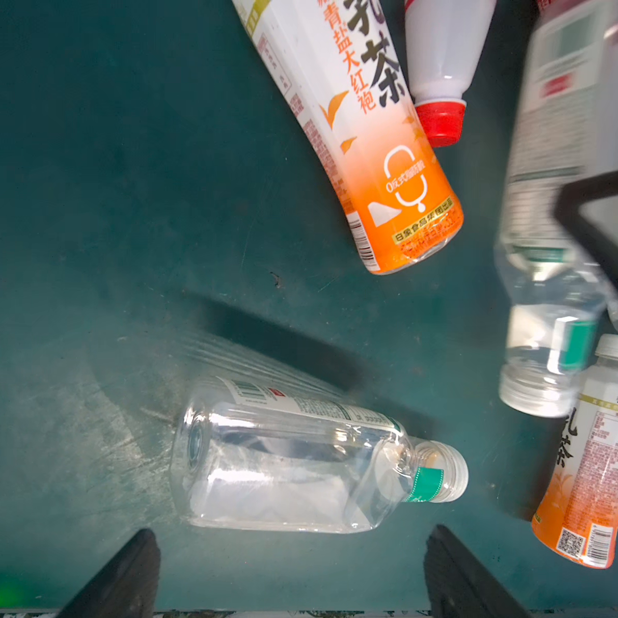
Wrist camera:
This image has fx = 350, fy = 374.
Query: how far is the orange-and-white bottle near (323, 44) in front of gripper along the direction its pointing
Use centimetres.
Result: That'd be 12.8 centimetres.
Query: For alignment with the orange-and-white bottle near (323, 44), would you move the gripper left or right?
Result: Right, as far as I can tell.
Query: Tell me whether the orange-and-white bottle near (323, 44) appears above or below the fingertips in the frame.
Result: The orange-and-white bottle near (323, 44) appears above the fingertips in the frame.
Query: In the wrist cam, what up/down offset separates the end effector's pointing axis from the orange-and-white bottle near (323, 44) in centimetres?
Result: 12.5 centimetres up relative to the gripper axis.
